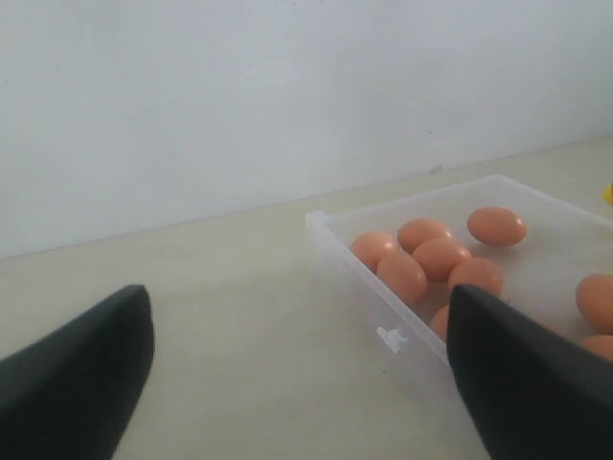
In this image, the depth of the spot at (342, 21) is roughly 577 millimetres.
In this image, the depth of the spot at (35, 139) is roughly 539 millimetres.
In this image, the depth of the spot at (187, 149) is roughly 594 millimetres.
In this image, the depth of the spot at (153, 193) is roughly 608 millimetres.
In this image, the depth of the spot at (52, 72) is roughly 513 millimetres.
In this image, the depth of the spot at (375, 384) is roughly 351 millimetres.
